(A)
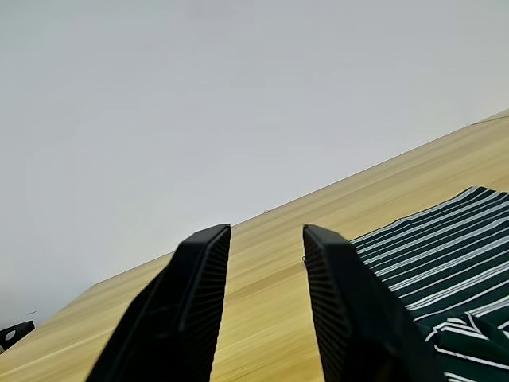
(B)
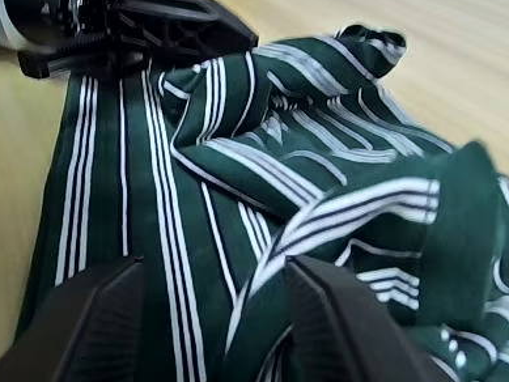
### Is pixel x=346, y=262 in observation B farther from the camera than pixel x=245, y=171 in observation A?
nope

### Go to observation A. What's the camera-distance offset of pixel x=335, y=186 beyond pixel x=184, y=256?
715 mm

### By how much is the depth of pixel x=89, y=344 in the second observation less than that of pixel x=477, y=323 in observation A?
122 mm

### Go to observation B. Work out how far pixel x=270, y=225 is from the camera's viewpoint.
168 mm

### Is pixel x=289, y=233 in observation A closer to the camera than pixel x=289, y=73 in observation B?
nope

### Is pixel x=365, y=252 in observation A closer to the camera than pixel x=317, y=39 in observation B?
nope

